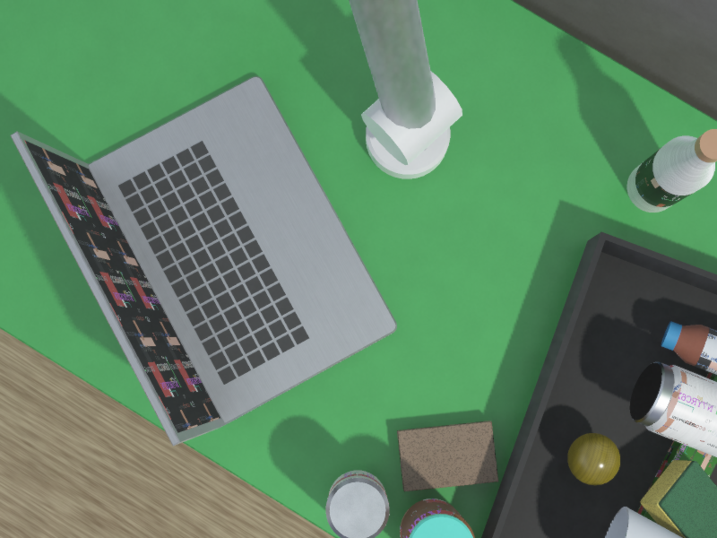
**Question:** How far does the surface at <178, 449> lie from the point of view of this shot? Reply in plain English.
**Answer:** 2.08 m or so.

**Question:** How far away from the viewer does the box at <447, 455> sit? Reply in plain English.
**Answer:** It's 1.26 m away.

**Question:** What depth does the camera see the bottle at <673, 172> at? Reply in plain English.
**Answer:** That's 1.16 m.

